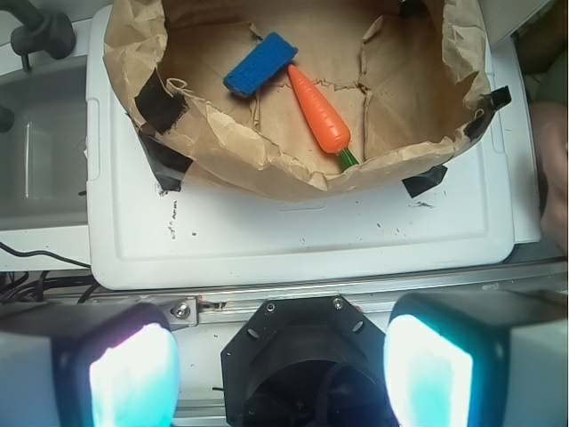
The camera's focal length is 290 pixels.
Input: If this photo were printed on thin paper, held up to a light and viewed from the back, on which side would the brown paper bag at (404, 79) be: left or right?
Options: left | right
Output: left
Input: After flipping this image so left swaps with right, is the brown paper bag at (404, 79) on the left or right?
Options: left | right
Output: left
